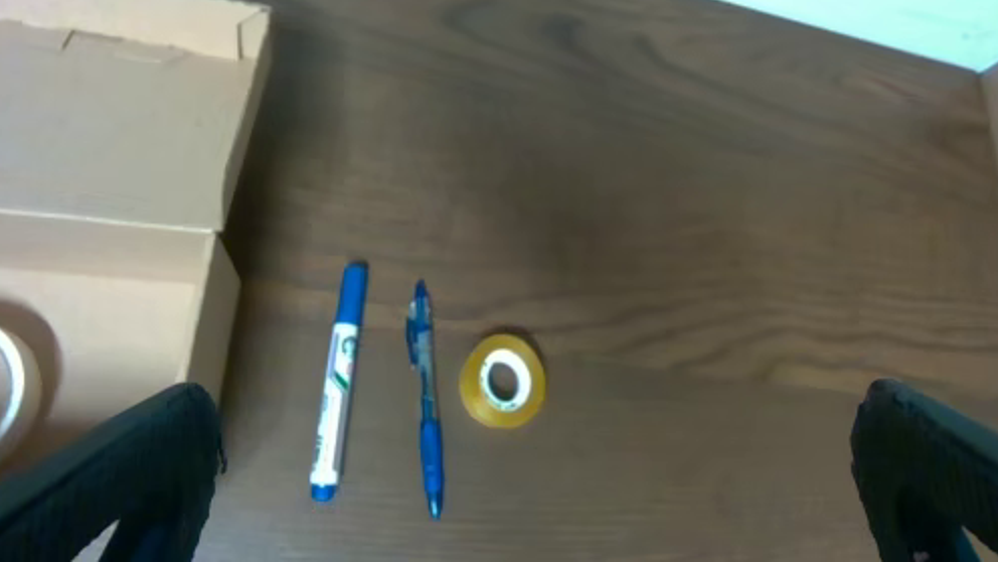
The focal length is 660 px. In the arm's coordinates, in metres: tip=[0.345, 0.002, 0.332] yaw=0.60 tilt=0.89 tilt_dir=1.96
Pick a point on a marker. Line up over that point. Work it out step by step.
Marker: pixel (339, 383)
Spot straight below the gripper: (386, 482)
Offset right in the image ~ -0.034 m
Offset up in the image ~ 0.055 m
Image right, in the arm's axes = (cos(yaw), sin(yaw)) = (cos(0.60), sin(0.60)) = (0.825, 0.565)
Image up, in the arm's axes = (-sin(yaw), cos(yaw)) = (-0.565, 0.825)
Move = offset right * image right + offset up * image up = -0.034 * (0.825, 0.565) + 0.055 * (-0.565, 0.825) = (-0.059, 0.026) m
Goal = tip + move = (0.345, 0.002) + (-0.059, 0.026) = (0.286, 0.028) m
Length of the move = sqrt((-0.059)**2 + 0.026**2) = 0.064 m
Lined up before the move (within 0.02 m)? 0.064 >= 0.02, so no
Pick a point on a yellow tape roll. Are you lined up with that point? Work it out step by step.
Yellow tape roll: pixel (500, 411)
Spot straight below the gripper: (386, 482)
Offset right in the image ~ 0.065 m
Offset up in the image ~ 0.042 m
Image right, in the arm's axes = (cos(yaw), sin(yaw)) = (cos(0.60), sin(0.60)) = (0.825, 0.565)
Image up, in the arm's axes = (-sin(yaw), cos(yaw)) = (-0.565, 0.825)
Move = offset right * image right + offset up * image up = 0.065 * (0.825, 0.565) + 0.042 * (-0.565, 0.825) = (0.030, 0.071) m
Goal = tip + move = (0.345, 0.002) + (0.030, 0.071) = (0.375, 0.073) m
Length of the move = sqrt(0.030**2 + 0.071**2) = 0.077 m
Lined up (within 0.02 m)? 0.077 >= 0.02, so no
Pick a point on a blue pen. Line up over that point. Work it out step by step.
Blue pen: pixel (419, 311)
Spot straight below the gripper: (386, 482)
Offset right in the image ~ 0.010 m
Offset up in the image ~ 0.106 m
Image right, in the arm's axes = (cos(yaw), sin(yaw)) = (cos(0.60), sin(0.60)) = (0.825, 0.565)
Image up, in the arm's axes = (-sin(yaw), cos(yaw)) = (-0.565, 0.825)
Move = offset right * image right + offset up * image up = 0.010 * (0.825, 0.565) + 0.106 * (-0.565, 0.825) = (-0.052, 0.093) m
Goal = tip + move = (0.345, 0.002) + (-0.052, 0.093) = (0.293, 0.095) m
Length of the move = sqrt((-0.052)**2 + 0.093**2) = 0.107 m
Lined up before the move (within 0.02 m)? 0.107 >= 0.02, so no
